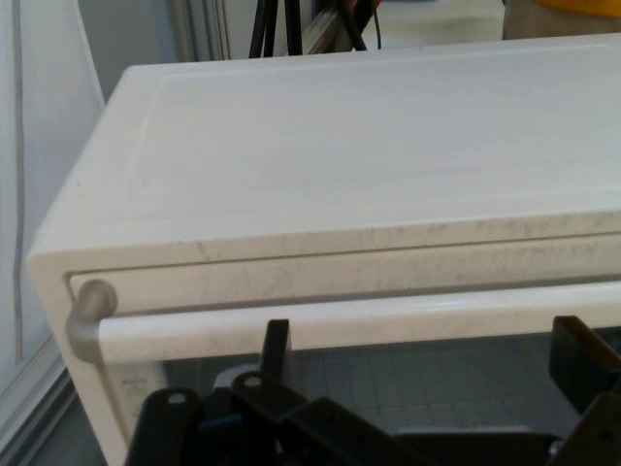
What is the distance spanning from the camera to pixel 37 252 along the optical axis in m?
0.330

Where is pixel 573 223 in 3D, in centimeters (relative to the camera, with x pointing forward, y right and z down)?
(33.6, 14.9, -0.5)

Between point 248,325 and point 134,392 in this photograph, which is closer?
point 248,325

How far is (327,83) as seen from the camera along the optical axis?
520 millimetres

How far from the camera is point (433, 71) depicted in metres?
0.530

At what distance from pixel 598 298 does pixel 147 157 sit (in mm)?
297

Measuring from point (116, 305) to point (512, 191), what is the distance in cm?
24.3

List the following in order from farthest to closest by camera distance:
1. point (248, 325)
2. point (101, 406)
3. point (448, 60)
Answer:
point (448, 60) → point (101, 406) → point (248, 325)

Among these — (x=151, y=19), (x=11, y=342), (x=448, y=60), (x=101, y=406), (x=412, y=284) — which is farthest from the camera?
(x=151, y=19)

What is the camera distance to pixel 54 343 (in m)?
0.768

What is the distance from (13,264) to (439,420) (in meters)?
0.534

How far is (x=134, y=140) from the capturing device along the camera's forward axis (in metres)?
0.440

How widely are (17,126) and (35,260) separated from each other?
1.490 ft

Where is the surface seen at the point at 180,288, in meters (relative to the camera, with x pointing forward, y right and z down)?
(0.343, -0.076, 0.033)

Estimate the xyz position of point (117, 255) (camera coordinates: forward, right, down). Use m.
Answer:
(0.330, -0.108, 0.013)

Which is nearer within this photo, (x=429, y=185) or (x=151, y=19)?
(x=429, y=185)

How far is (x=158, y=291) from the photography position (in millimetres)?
343

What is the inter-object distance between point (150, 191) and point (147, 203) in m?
0.014

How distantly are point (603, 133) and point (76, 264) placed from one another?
1.156 ft

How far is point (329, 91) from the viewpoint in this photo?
504 millimetres

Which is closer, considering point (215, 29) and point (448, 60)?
point (448, 60)

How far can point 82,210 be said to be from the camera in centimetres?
36.1

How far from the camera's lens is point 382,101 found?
47.9 centimetres
